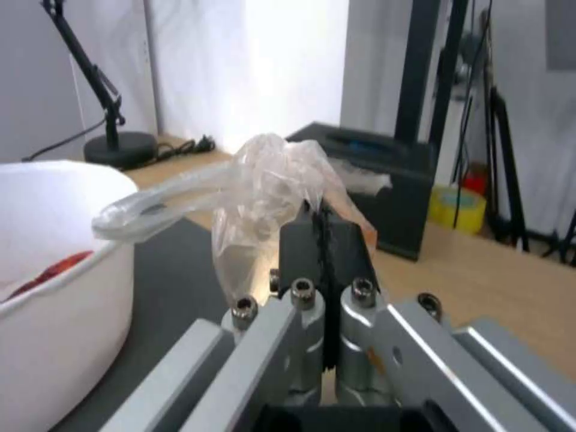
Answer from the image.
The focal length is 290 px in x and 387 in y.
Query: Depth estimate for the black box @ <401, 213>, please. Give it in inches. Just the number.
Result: 14.4
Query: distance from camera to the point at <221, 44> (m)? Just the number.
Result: 0.634
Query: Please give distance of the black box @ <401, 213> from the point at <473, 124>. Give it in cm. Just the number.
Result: 220.2
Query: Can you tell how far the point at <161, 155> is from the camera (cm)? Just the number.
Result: 63.6
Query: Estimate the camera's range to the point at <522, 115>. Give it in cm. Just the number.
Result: 209.5
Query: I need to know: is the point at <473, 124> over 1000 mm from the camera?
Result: yes
